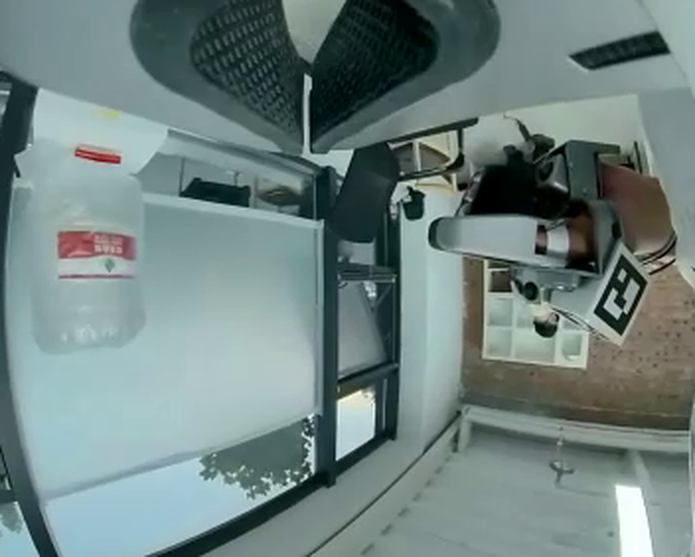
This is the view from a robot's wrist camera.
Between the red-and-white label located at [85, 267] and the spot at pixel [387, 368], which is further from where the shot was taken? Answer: The spot at pixel [387, 368] is further away.
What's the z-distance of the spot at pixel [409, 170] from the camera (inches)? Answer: It's about 61.6in away.
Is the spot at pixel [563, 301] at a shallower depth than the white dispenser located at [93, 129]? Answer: Yep
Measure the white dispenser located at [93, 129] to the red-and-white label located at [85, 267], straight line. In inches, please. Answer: About 12.0in apart.
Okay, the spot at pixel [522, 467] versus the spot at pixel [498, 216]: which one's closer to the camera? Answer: The spot at pixel [498, 216] is the nearer one.
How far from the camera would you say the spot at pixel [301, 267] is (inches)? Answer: About 72.0in from the camera.
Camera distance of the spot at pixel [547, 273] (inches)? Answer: Approximately 10.3in.
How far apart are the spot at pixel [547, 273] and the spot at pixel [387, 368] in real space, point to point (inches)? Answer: They're about 93.6in apart.
